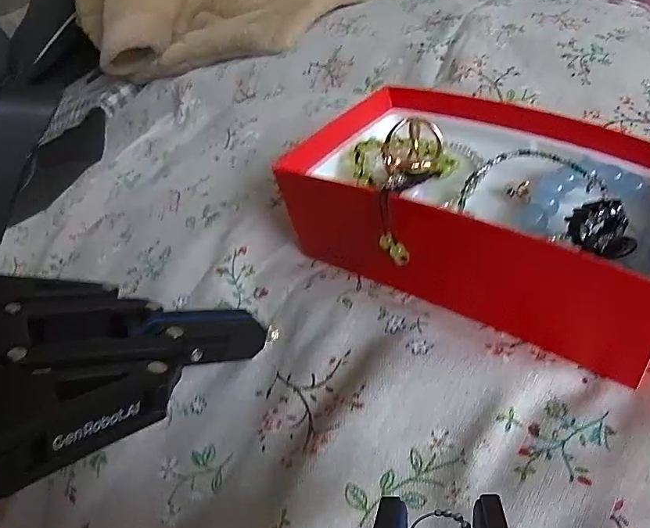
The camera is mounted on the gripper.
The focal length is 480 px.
Report the point-to-point distance between the spot at pixel x=569, y=441 and the spot at pixel x=429, y=299. Use inches. Digits only.
3.4
How much distance separates the camera from the spot at pixel x=429, y=299, in inches? Digits only.
8.2
Next: the spot at pixel x=410, y=278 or the spot at pixel x=635, y=96, which is closer to the camera?
spot at pixel x=410, y=278
Has the spot at pixel x=354, y=118 got more than 4.3 inches of space between it and the camera?
yes
Which is nearest the camera out of the spot at pixel x=222, y=52 and the spot at pixel x=381, y=267?
spot at pixel x=381, y=267
For this image, determine the depth of the spot at pixel x=569, y=441. Use inches. Digits only.
5.6
